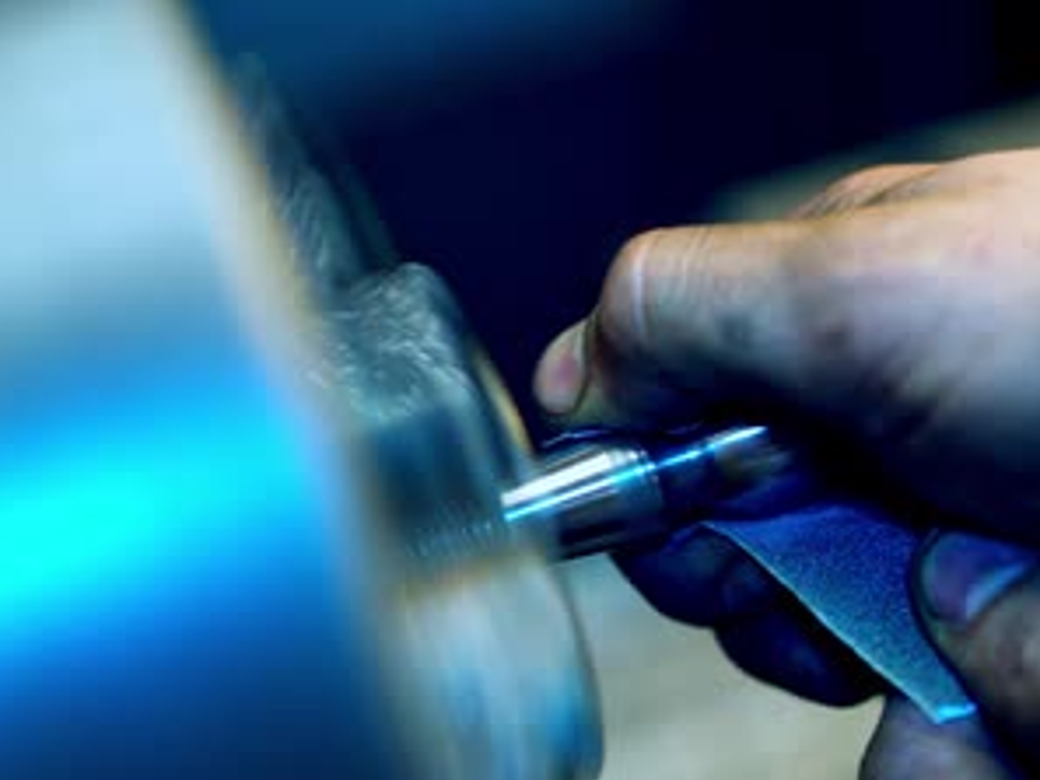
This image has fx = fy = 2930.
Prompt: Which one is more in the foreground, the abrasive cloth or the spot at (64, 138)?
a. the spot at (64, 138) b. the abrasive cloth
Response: a. the spot at (64, 138)

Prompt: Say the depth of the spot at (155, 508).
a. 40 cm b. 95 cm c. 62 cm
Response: a. 40 cm

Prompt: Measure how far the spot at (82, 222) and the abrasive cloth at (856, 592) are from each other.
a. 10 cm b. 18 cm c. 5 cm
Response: b. 18 cm

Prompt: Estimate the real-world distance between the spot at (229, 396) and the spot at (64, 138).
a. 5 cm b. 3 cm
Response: a. 5 cm

